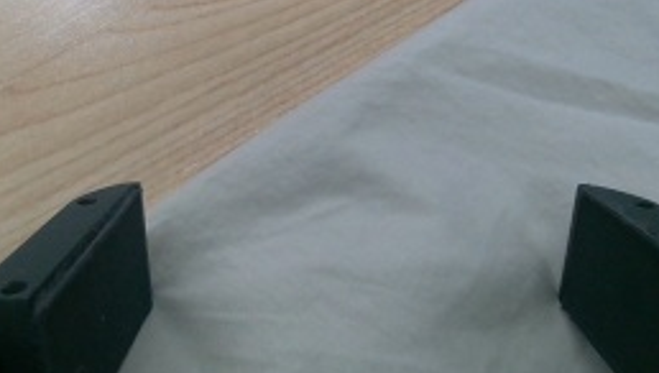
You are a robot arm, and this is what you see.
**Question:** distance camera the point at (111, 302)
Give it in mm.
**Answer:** The depth is 77 millimeters.

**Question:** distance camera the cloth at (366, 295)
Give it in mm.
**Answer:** The depth is 91 millimeters.

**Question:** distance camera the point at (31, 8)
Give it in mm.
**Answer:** The depth is 138 millimeters.

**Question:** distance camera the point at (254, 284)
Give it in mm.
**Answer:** The depth is 92 millimeters.

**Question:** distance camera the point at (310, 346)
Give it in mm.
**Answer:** The depth is 87 millimeters.

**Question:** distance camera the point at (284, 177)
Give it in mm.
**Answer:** The depth is 100 millimeters.

